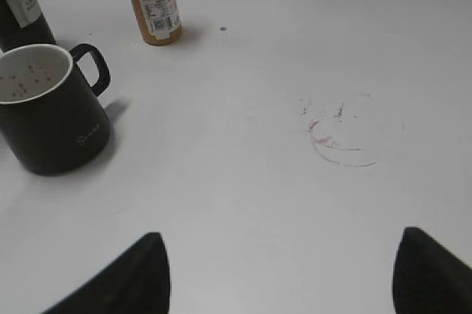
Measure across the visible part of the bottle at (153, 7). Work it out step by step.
Real size ≈ 4.7 cm
Opposite edges: (135, 12), (176, 3)
Size in the image = sqrt((176 - 135)^2 + (12 - 3)^2) = 42 px
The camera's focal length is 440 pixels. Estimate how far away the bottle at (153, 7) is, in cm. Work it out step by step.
Distance = focal length * real size / size in the image = 440 * 4.7 / 42 = 49.2 cm
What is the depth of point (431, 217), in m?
0.38
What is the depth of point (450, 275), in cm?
9.3
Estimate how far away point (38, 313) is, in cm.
33.0
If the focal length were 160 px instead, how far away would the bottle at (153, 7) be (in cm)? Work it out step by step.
Distance = focal length * real size / size in the image = 160 * 4.7 / 42 = 17.9 cm
